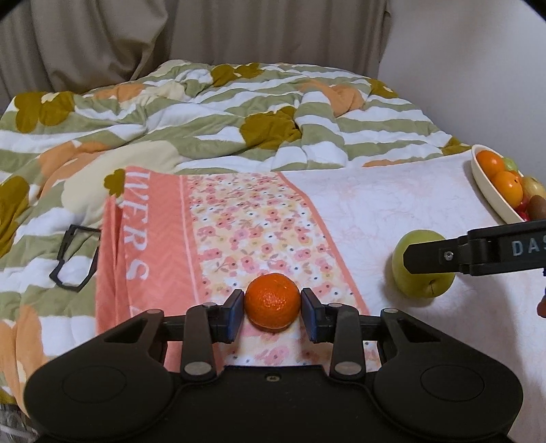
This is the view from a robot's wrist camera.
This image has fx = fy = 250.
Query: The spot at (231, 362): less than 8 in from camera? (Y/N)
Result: Y
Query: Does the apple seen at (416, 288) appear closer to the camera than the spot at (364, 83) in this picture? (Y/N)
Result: Y
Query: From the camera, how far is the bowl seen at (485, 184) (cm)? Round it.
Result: around 26 cm
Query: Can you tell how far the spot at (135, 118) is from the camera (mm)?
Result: around 589 mm
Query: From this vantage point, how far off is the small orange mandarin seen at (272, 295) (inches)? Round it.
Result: around 6 in
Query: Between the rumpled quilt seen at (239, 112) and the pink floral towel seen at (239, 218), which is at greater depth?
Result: the rumpled quilt
